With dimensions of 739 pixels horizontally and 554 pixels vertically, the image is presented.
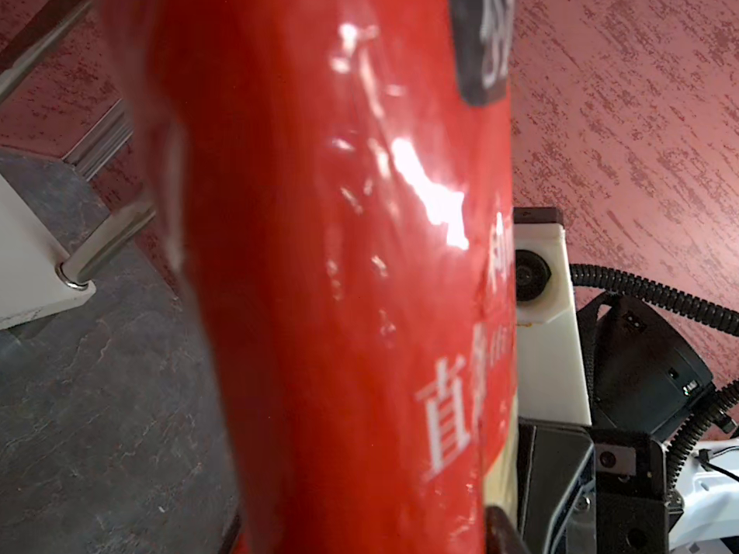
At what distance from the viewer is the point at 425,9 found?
5.1 centimetres

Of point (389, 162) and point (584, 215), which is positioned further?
point (584, 215)

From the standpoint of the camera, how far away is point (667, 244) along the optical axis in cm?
72.1

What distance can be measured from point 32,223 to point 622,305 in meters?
0.49

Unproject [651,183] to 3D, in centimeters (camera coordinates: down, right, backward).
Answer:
(-12.5, 40.1, -71.9)

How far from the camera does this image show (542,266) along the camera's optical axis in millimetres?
187

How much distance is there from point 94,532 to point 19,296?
175 mm

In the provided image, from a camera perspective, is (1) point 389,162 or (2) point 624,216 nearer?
(1) point 389,162

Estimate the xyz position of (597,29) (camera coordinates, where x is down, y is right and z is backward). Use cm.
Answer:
(-33.2, 32.7, -71.5)

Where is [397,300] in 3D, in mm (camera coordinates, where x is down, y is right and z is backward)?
(2, 3, -55)

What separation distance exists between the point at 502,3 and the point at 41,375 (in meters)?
0.52

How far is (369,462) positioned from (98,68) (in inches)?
31.34

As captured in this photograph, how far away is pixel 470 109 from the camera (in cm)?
6.0

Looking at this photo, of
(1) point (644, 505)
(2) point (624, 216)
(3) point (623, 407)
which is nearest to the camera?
(1) point (644, 505)

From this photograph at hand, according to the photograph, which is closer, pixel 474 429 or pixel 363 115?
pixel 363 115

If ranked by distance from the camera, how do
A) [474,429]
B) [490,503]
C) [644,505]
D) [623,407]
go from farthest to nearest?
[623,407]
[644,505]
[490,503]
[474,429]

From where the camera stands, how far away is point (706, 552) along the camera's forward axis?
0.32m

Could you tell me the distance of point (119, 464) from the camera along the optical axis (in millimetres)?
475

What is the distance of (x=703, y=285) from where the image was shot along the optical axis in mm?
719

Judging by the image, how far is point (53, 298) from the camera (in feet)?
1.44

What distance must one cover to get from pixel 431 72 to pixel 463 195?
14mm

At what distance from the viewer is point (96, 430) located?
477mm

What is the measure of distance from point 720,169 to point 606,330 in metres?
0.58
